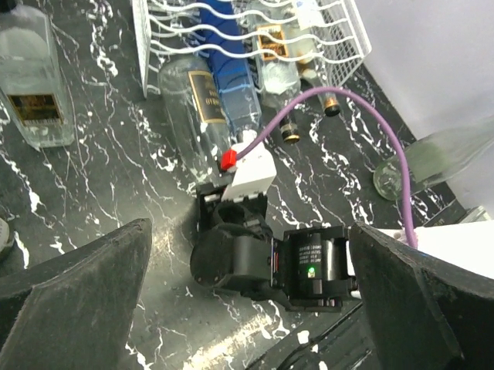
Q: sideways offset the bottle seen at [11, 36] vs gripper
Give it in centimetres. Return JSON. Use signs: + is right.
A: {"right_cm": -22.2}
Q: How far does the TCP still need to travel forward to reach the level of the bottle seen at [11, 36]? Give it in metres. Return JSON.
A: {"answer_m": 0.221}
